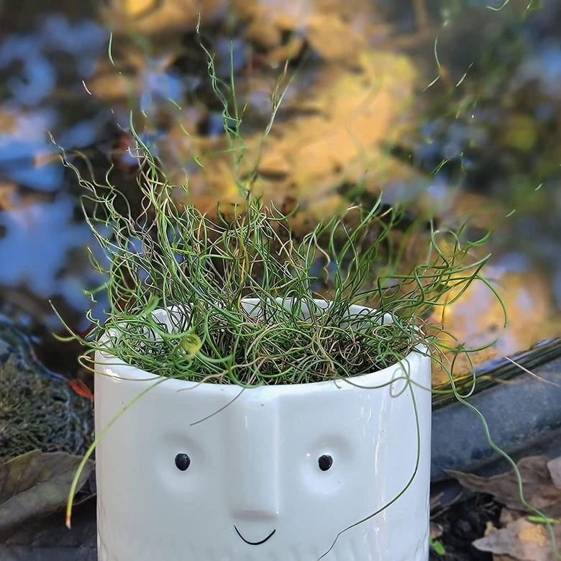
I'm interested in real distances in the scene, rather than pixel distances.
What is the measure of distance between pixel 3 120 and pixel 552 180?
51cm

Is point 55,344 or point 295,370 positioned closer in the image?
point 295,370

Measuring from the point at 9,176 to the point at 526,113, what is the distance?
0.48 meters

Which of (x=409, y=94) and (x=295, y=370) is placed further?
(x=409, y=94)

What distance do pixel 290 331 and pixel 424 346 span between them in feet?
0.21

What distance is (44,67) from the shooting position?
546 millimetres

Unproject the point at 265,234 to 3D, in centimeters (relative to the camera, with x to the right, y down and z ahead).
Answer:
(-1, -3, 35)

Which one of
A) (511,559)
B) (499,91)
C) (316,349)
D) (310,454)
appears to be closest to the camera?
(310,454)

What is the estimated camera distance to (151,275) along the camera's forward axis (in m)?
0.31

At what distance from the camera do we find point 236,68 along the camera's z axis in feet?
1.77

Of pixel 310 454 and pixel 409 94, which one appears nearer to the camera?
pixel 310 454

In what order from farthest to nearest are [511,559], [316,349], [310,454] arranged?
[511,559] > [316,349] > [310,454]

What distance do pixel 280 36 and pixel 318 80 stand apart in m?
0.05

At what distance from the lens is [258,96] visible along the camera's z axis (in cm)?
53

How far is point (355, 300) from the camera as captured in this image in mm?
318

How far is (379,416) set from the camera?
24 centimetres

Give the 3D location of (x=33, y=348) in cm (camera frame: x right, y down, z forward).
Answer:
(-23, 6, 54)

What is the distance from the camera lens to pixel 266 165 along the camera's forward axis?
53 cm

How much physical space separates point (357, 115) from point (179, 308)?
0.31 metres

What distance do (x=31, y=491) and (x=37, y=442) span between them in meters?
0.07

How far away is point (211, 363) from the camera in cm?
26

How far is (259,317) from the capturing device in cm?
30

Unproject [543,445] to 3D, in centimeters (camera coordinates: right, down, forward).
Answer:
(22, 14, 48)
